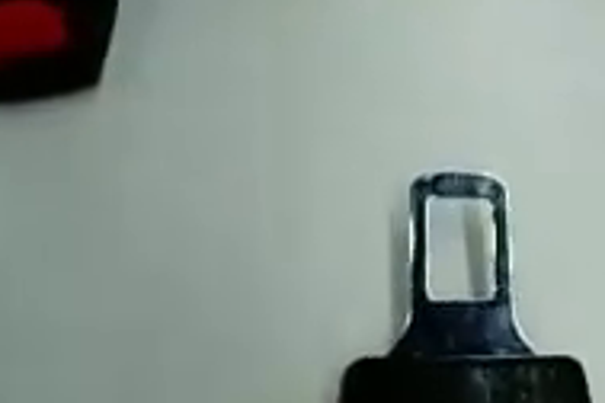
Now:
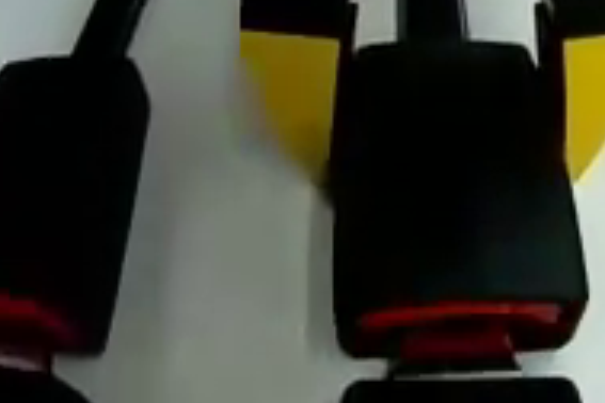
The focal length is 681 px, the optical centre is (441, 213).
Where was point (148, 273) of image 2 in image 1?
out of view
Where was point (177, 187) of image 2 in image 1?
out of view
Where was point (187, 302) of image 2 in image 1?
out of view
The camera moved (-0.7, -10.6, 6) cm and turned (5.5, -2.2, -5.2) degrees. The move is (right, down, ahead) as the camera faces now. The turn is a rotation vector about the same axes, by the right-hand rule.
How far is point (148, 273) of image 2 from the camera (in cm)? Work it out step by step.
In image 1: out of view, so can't triangulate
Depth ≈ 15.2 cm
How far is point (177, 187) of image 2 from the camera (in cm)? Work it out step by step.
In image 1: out of view, so can't triangulate
Depth ≈ 16.4 cm
